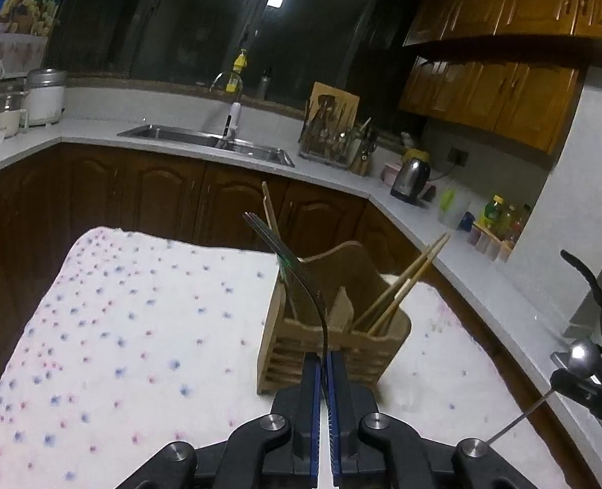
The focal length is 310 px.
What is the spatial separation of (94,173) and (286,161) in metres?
0.857

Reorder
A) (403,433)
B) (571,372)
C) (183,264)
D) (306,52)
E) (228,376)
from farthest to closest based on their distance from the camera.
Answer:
(306,52), (183,264), (228,376), (571,372), (403,433)

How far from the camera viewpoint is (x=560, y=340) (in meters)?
0.616

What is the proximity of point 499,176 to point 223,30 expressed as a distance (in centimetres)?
182.5

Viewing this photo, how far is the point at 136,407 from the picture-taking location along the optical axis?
10.06 inches

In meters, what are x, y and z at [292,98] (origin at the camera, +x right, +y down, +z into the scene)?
(-0.061, -0.958, 1.922)

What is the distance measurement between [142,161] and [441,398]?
3.991 ft

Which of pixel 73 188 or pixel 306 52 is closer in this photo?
pixel 73 188

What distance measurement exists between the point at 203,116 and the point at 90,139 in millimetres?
766

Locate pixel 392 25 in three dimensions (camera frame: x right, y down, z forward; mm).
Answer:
(611, -1560, 1767)

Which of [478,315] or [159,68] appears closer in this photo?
[478,315]

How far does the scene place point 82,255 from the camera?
1.438 ft

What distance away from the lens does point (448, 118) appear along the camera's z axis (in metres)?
1.428

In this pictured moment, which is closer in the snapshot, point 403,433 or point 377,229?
point 403,433

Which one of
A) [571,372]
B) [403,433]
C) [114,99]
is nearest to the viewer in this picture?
[403,433]

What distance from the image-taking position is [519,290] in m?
0.859

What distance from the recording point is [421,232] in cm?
107.5

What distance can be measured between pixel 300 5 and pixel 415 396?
7.219 ft

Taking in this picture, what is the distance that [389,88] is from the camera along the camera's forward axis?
1972mm

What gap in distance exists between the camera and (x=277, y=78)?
185.1 centimetres

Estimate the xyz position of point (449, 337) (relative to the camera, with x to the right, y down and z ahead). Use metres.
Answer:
(0.281, 0.173, 0.533)

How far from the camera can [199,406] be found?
285mm

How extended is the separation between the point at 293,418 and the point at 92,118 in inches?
81.84
